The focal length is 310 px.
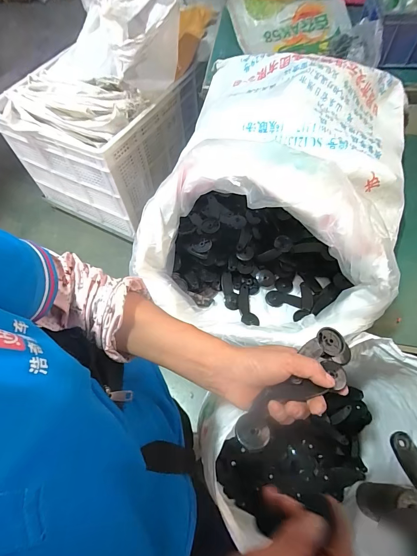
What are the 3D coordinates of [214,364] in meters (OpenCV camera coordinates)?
(0.006, 0.092, 0.324)

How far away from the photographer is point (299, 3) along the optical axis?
61.7cm

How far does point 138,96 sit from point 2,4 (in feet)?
3.73

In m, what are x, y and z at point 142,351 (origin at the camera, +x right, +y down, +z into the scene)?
(-0.075, 0.084, 0.347)

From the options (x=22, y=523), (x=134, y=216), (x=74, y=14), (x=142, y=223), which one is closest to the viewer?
(x=22, y=523)

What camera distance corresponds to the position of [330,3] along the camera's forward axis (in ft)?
1.91

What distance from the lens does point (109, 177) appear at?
110.6 centimetres

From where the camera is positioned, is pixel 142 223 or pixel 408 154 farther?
pixel 408 154

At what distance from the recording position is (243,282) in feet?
1.95

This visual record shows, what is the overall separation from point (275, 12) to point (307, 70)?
0.26 m

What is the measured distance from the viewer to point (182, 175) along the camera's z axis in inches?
17.81

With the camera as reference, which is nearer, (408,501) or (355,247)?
(408,501)

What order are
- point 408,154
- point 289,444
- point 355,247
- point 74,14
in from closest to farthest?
point 355,247
point 408,154
point 289,444
point 74,14

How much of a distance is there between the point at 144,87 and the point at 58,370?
1.06m

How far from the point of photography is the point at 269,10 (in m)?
0.67

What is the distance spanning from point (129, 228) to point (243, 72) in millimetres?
847

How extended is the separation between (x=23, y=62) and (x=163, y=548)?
2188 millimetres

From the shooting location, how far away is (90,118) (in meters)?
1.00

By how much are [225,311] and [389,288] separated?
0.923ft

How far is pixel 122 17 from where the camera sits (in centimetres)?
83.4

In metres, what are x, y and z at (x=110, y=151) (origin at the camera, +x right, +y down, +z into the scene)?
(-0.333, -0.427, 1.030)

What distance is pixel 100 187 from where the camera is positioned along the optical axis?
1.19 meters
